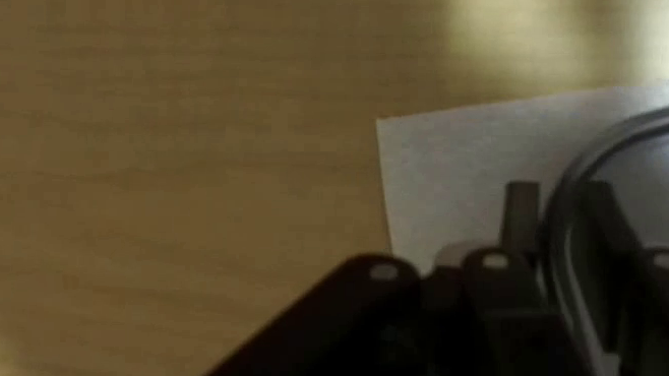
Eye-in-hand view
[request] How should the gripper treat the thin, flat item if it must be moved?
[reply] Gently, by an edge, without creasing it.
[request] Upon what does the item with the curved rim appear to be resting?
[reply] It appears to be resting on a pale, flat sheet.
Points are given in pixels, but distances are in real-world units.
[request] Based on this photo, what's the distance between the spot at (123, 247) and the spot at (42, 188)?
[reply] About 3.0 centimetres, straight-line.
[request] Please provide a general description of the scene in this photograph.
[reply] The view is a slightly blurred close-up of a light brown surface with a wood-like grain. A pale, flat sheet and part of a rounded object with a dark rim appear on the right, while the dark parts of a gripper enter from the bottom. Bright reflections are visible along the top right.
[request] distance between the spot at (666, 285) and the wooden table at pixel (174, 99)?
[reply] That's roughly 14.7 centimetres.
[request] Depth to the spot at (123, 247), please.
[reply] Depth: 22.3 centimetres.
